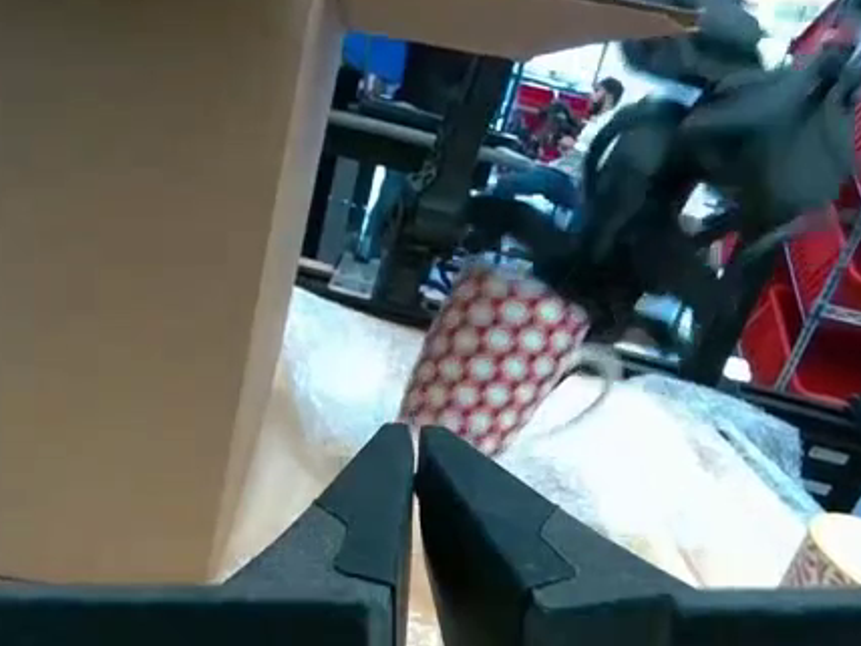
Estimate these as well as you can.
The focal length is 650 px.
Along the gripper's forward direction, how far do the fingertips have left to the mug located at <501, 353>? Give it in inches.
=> 9.9 inches
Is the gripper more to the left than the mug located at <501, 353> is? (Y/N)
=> Y
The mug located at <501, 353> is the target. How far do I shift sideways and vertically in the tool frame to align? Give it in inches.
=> right: 2.7 inches, down: 3.1 inches
